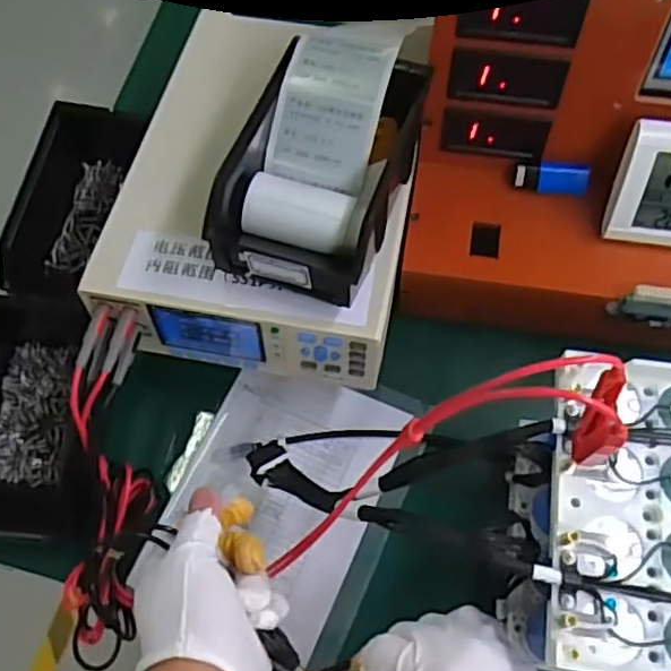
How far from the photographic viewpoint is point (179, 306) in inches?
19.46

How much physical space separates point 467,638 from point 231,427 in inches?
10.56

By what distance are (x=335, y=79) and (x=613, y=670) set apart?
1.305 feet

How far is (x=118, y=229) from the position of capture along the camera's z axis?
1.702 feet

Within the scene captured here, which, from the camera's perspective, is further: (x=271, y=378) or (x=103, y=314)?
(x=271, y=378)

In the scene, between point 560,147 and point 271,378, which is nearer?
point 560,147

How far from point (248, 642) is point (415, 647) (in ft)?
0.296

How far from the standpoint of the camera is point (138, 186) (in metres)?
0.543

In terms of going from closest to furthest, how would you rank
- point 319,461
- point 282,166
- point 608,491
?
point 608,491, point 282,166, point 319,461

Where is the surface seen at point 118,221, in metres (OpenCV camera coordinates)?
(-0.161, -0.084, 0.523)

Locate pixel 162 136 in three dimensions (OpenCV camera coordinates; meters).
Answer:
(-0.139, -0.160, 0.568)

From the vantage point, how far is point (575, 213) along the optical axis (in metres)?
0.549

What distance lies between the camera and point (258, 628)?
39.0 centimetres

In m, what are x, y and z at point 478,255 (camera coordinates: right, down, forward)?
(0.109, -0.062, 0.545)

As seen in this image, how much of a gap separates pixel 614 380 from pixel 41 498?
44.1cm

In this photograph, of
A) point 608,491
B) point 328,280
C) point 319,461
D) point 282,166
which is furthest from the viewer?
point 319,461

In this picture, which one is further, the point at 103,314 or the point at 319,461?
the point at 319,461

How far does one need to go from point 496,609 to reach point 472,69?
1.244ft

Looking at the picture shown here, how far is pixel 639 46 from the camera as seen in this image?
46.5cm

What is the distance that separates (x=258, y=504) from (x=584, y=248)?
0.318 meters

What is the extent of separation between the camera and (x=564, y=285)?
0.532 m

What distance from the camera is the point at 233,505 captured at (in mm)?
436

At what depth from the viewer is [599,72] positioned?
1.588ft
